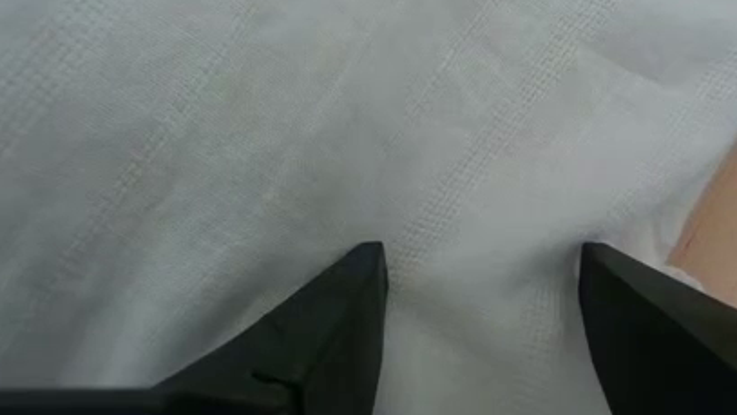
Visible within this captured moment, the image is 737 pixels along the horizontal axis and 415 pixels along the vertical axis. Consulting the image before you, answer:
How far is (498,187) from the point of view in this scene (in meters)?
0.108

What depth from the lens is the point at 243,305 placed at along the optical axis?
0.107 metres

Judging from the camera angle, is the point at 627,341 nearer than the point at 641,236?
Yes

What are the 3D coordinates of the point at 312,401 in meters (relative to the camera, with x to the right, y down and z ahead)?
(-0.006, 0.021, 0.065)

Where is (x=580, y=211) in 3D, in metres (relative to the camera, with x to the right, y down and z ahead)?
(0.040, 0.001, 0.106)

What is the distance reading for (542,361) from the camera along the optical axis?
0.110 meters

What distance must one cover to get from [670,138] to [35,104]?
4.37 inches

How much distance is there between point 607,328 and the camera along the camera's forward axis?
3.55 inches

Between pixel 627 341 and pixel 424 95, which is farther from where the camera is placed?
pixel 424 95

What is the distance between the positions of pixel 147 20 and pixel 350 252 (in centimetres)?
5.1

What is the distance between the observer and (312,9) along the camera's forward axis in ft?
0.345

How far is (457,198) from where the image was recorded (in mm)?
108

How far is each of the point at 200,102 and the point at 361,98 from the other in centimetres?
2.8

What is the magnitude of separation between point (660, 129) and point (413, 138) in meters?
0.048

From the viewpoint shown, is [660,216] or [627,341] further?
[660,216]

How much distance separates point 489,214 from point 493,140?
14mm

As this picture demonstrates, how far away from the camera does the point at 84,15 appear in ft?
0.322

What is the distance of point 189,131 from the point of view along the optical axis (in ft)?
0.336

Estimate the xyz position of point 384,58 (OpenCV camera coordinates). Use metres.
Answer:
(0.003, -0.028, 0.108)

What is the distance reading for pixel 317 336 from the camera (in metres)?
0.072

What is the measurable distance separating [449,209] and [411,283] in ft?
0.050
